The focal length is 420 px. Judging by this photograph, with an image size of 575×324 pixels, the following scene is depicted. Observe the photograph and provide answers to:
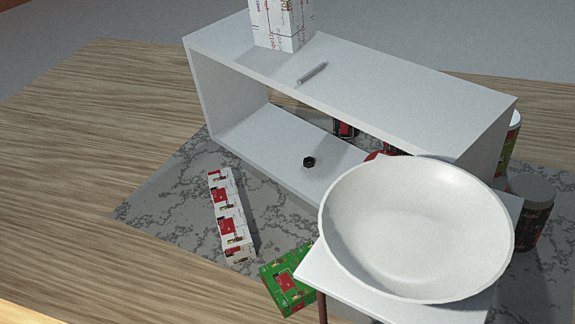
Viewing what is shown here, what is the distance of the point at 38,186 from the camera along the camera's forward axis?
814 mm

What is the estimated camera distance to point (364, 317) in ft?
1.805

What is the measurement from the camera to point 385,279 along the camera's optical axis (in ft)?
1.121

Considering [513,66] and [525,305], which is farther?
[513,66]

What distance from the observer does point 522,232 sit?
0.561 m

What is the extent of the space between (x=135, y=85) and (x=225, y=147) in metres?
0.379

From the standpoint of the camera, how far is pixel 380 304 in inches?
13.16

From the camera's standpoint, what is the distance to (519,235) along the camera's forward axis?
56.6 centimetres

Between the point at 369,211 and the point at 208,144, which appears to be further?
the point at 208,144

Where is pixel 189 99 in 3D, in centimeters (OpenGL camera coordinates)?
(-22.9, 14.5, -99.1)

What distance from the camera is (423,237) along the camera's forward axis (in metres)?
0.373

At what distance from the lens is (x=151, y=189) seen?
0.775 m

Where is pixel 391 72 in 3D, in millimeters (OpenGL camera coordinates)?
(142, 122, -575)

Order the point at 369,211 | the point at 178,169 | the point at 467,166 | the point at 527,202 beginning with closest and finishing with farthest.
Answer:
the point at 369,211, the point at 467,166, the point at 527,202, the point at 178,169

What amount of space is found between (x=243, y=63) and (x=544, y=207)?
457 mm

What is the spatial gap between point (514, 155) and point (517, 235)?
228mm

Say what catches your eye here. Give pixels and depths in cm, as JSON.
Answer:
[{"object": "bowl", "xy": [416, 229], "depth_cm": 38.0}, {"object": "box", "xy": [230, 217], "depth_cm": 64.8}, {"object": "jar", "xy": [532, 208], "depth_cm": 53.3}]

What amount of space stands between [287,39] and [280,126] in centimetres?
24.9
